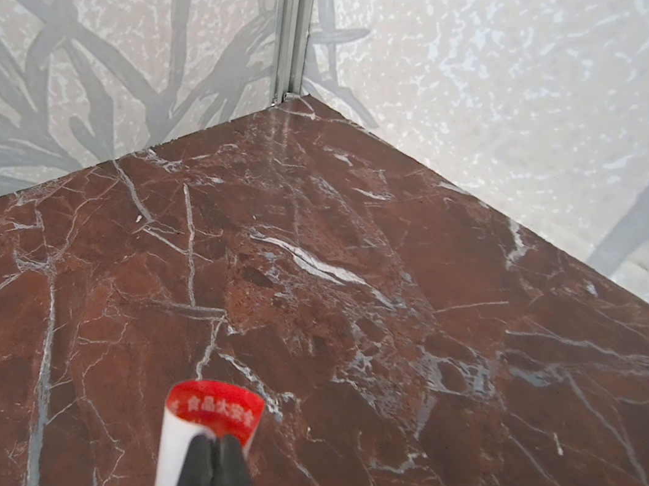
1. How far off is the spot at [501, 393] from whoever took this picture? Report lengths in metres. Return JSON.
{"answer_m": 0.307}
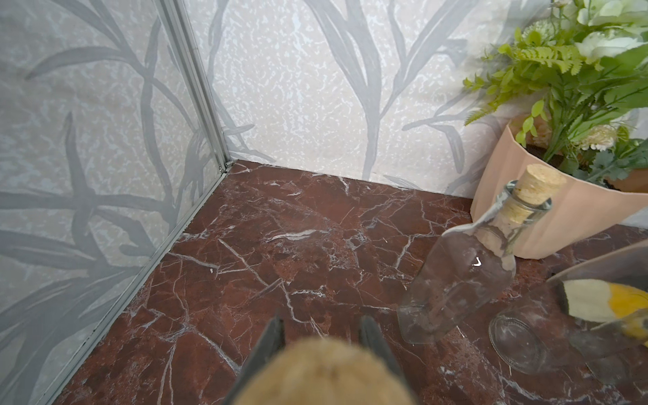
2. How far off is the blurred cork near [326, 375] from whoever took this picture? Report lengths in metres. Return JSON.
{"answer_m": 0.064}
